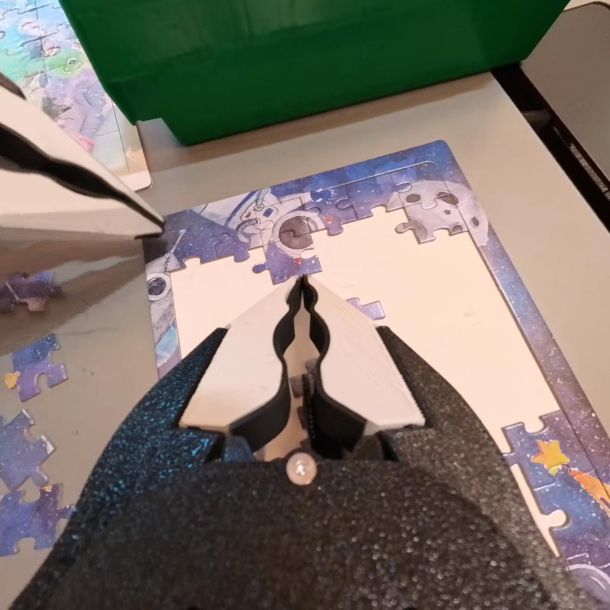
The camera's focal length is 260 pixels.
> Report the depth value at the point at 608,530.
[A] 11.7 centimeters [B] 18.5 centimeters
A
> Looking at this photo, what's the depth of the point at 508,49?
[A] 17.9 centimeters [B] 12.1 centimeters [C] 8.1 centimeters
A
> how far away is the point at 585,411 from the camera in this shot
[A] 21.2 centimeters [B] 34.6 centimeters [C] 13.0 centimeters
C
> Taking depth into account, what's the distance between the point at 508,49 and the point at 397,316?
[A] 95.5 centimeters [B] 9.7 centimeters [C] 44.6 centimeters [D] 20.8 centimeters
D
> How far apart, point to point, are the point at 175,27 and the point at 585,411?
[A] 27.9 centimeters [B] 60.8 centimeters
A
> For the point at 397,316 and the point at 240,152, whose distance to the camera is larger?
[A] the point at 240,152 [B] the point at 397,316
A
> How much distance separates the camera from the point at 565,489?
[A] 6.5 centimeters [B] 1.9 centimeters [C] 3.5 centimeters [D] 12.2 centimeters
D
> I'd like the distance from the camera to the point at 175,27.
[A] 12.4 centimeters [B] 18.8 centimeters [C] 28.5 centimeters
A
